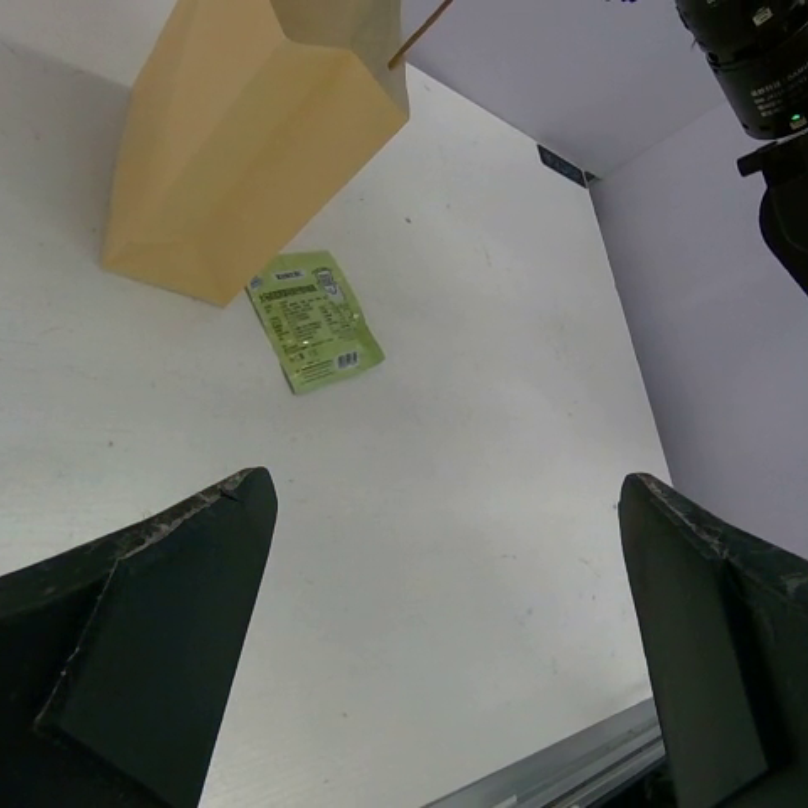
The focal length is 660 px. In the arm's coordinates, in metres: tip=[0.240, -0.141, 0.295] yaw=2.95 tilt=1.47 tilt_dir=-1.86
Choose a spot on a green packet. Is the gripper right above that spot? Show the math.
Green packet: pixel (302, 295)
Where the gripper would land: (45, 650)
Error right in the picture ≈ 0.089 m
Error up in the picture ≈ 0.270 m
Picture right, in the arm's axes = (cos(yaw), sin(yaw)) = (cos(2.95), sin(2.95)) = (-0.982, 0.190)
Picture up, in the arm's axes = (-sin(yaw), cos(yaw)) = (-0.190, -0.982)
Move = error right × picture right + error up × picture up = 0.089 × (-0.982, 0.190) + 0.270 × (-0.190, -0.982) = (-0.139, -0.248) m
Goal = tip + move = (0.240, -0.141) + (-0.139, -0.248) = (0.101, -0.389) m
Length of the move = √((-0.139)² + (-0.248)²) = 0.284 m
Lined up (within 0.02 m)? 0.284 ≥ 0.02, so no
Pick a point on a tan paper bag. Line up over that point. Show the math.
Tan paper bag: pixel (265, 100)
Where the gripper would land: (45, 650)
Error right in the picture ≈ -0.030 m (measured in the arm's xy plane; from this camera angle, the point appears right of the landing spot)
Error up in the picture ≈ 0.212 m
Picture right, in the arm's axes = (cos(yaw), sin(yaw)) = (cos(2.95), sin(2.95)) = (-0.982, 0.190)
Picture up, in the arm's axes = (-sin(yaw), cos(yaw)) = (-0.190, -0.982)
Move = error right × picture right + error up × picture up = -0.030 × (-0.982, 0.190) + 0.212 × (-0.190, -0.982) = (-0.011, -0.214) m
Goal = tip + move = (0.240, -0.141) + (-0.011, -0.214) = (0.229, -0.355) m
Length of the move = √((-0.011)² + (-0.214)²) = 0.214 m
Lined up already (within 0.02 m)? 0.214 ≥ 0.02, so no
